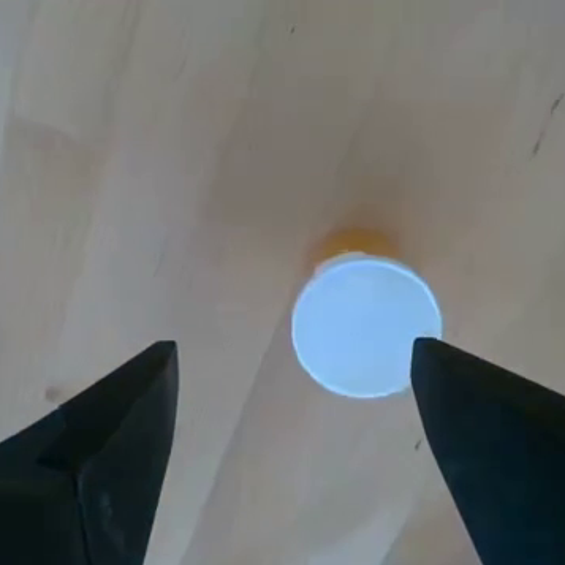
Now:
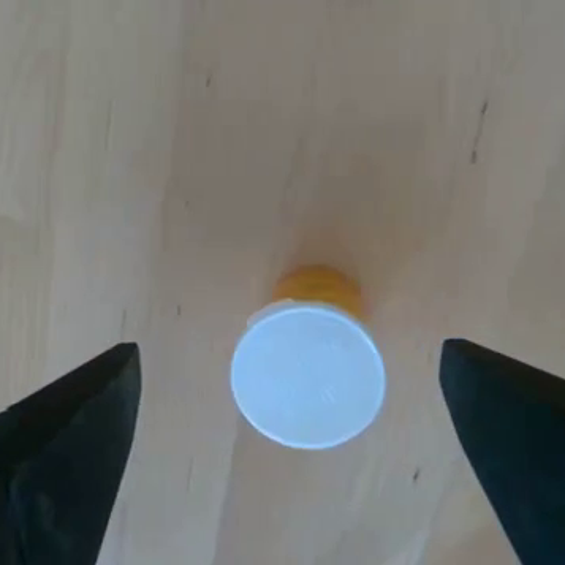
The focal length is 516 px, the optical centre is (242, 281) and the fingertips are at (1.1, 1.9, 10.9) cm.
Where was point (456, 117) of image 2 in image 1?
[524, 110]
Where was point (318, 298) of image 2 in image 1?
[381, 253]
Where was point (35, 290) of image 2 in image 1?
[75, 217]
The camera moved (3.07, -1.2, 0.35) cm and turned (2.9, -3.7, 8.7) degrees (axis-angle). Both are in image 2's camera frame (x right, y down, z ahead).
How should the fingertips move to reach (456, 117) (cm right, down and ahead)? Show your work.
Match in image 1: (524, 110)
Lens distortion: small
With the camera's turn undone = (524, 110) rotated by (-2.9, 3.7, -8.7) degrees = (535, 89)
Parallax in x = 535 − 456 = 79 px
Pixels from centre = 535 − 242 = 293 px
Depth = (focal length × move right − pixels from centre × move ahead) / parallax = (516 × 3.07 − 293 × 0.35) / 79 = (1584.12 − 102.55) / 79 = 1481.57 / 79 = 18.8 cm
Right of the camera = (x − centre x) × depth / focal length = (456 − 242) × 18.8 / 516 = 7.8 cm
Down from the camera = (y − centre y) × depth / focal length = (117 − 281) × 18.8 / 516 = -6.0 cm
Offset = (right, down, depth) − fingertips = (7.8, -6.0, 18.8) − (1.1, 1.9, 10.9) = (6.7, -7.9, 7.9) cm
Between the fingers? no
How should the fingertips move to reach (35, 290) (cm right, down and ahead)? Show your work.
Match in image 1: (75, 217)
Lens distortion: small
With the camera's turn undone = (75, 217) rotated by (-2.9, 3.7, -8.7) degrees = (106, 267)
Parallax in x = 106 − 35 = 71 px
Pixels from centre = 106 − 242 = -136 px
Depth = (focal length × move right − pixels from centre × move ahead) / parallax = (516 × 3.07 − (-136) × 0.35) / 71 = (1584.12 − (-47.6)) / 71 = 1631.72 / 71 = 23.0 cm
Right of the camera = (x − centre x) × depth / focal length = (35 − 242) × 23.0 / 516 = -9.2 cm
Down from the camera = (y − centre y) × depth / focal length = (290 − 281) × 23.0 / 516 = 0.4 cm
Offset = (right, down, depth) − fingertips = (-9.2, 0.4, 23.0) − (1.1, 1.9, 10.9) = (-10.3, -1.5, 12.1) cm
Between the fingers? no
